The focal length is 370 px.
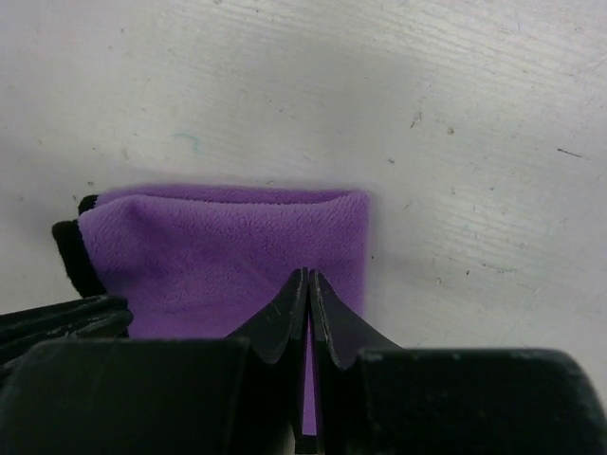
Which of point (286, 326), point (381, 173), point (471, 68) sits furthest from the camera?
point (381, 173)

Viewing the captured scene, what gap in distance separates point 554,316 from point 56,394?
206 mm

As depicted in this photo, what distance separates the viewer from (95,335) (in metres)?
0.133

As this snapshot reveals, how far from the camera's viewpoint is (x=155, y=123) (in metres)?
0.180

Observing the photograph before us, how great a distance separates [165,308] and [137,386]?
6.94 inches

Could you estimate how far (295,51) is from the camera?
15.6cm

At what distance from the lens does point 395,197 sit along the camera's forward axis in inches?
6.77

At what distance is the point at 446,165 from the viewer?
162mm

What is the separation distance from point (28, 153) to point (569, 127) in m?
0.262

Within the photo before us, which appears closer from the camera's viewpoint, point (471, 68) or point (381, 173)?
point (471, 68)

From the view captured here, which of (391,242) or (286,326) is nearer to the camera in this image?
(286,326)

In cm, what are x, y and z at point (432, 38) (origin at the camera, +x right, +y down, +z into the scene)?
(4.7, -7.6, 14.4)

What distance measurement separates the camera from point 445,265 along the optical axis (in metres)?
0.180

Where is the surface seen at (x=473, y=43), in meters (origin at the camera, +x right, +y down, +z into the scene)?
(0.063, -0.073, 0.142)

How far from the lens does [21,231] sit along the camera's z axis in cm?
22.3

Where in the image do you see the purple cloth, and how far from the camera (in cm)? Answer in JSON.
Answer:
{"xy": [219, 257], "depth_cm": 18.2}

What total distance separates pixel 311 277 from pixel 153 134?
11.2cm

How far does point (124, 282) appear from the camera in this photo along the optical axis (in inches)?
7.15
